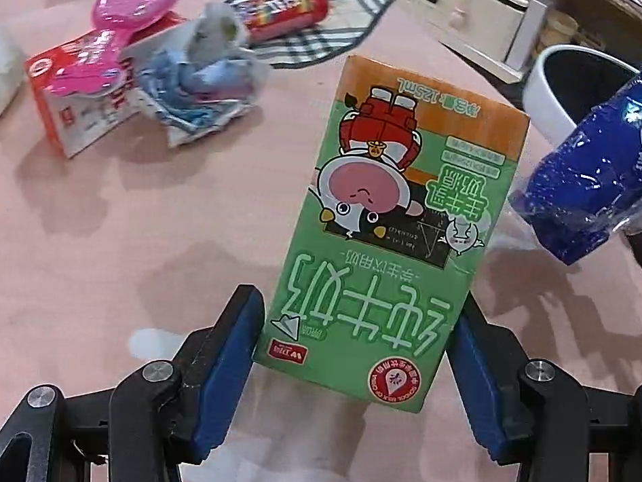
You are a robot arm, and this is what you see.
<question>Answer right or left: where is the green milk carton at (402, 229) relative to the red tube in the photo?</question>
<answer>right</answer>
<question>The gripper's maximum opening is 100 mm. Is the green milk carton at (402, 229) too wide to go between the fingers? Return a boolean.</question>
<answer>false</answer>
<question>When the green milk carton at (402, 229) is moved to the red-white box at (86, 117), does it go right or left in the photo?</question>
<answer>left</answer>
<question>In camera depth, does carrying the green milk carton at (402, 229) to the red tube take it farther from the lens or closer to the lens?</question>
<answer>farther</answer>
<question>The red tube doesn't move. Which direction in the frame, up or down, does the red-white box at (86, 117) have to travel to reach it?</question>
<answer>up</answer>
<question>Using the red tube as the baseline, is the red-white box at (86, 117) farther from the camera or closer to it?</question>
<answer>closer</answer>
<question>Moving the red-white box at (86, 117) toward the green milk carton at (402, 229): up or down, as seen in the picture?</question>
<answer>down</answer>
